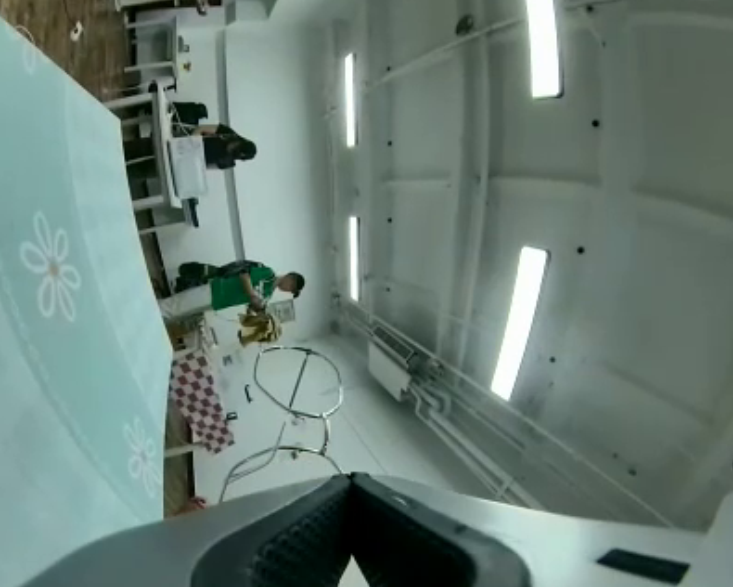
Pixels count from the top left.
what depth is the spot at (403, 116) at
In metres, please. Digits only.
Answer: 3.67
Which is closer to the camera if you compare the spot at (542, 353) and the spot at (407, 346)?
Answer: spot at (542, 353)
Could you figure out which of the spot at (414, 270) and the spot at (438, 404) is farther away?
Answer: spot at (414, 270)
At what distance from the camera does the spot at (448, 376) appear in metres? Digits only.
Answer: 3.39
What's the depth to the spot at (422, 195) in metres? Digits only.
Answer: 3.65
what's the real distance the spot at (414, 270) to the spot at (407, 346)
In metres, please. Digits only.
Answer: 1.10
